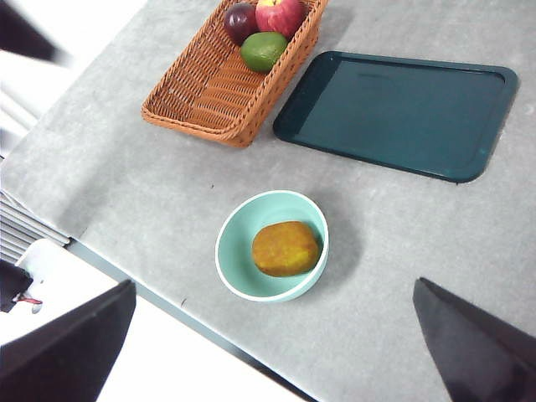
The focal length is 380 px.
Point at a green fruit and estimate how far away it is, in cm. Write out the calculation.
Position in the image: (264, 49)
Edge pixels: (248, 68), (274, 32)
Size in the image = sqrt((274 - 248)^2 + (68 - 32)^2) = 44 px
Actual size ≈ 6.1 cm
Distance from the camera = focal length * actual size / size in the image = 380 * 6.1 / 44 = 52.7 cm
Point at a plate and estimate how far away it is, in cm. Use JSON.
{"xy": [394, 112], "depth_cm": 46.6}
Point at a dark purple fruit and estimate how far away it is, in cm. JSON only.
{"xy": [241, 20], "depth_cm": 57.5}
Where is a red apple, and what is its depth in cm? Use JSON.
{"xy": [280, 12], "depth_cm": 53.7}
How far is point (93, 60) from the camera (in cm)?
80.8
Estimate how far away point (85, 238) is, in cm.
54.8
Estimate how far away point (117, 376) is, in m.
0.42
